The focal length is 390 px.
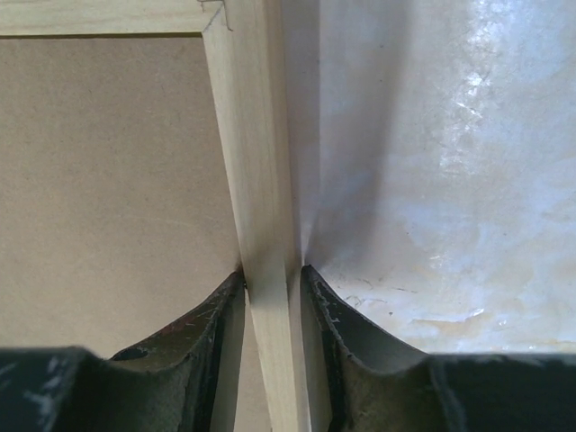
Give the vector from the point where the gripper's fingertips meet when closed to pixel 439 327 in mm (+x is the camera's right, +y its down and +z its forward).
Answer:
(67, 23, 8)

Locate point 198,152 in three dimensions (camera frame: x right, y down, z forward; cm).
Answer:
(-2.8, -2.0, 12.0)

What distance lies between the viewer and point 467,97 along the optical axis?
98mm

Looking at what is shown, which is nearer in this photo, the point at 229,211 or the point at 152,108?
the point at 152,108

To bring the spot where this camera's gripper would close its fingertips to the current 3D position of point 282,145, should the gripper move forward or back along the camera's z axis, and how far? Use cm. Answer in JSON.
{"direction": "back", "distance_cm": 3.6}

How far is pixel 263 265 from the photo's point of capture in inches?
5.38

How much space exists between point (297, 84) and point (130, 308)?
0.438 ft

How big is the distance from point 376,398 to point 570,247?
0.351ft

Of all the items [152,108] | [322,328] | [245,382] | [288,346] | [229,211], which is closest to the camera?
[322,328]

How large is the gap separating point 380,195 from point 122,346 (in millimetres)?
163

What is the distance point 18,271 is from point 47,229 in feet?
0.137

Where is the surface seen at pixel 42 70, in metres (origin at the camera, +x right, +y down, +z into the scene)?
(-0.070, -0.042, 0.109)

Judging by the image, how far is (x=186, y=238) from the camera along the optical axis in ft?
0.473

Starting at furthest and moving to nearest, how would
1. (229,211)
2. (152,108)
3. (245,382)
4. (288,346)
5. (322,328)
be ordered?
1. (245,382)
2. (288,346)
3. (229,211)
4. (152,108)
5. (322,328)

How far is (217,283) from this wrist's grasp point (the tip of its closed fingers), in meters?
0.025

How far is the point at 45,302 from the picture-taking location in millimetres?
192

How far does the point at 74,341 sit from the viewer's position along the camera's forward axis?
21.2 centimetres

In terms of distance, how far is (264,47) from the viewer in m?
0.094

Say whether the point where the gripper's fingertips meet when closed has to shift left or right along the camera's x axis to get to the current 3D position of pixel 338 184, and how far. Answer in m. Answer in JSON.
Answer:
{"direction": "right", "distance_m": 0.022}

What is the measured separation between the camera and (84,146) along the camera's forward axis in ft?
0.410

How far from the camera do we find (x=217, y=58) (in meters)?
0.097

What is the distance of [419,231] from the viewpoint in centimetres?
12.8

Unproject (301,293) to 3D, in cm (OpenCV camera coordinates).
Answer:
(0.5, 2.7, 13.3)

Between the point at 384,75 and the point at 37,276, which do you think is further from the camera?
the point at 37,276

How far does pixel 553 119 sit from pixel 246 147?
80 millimetres

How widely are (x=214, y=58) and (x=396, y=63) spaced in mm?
45
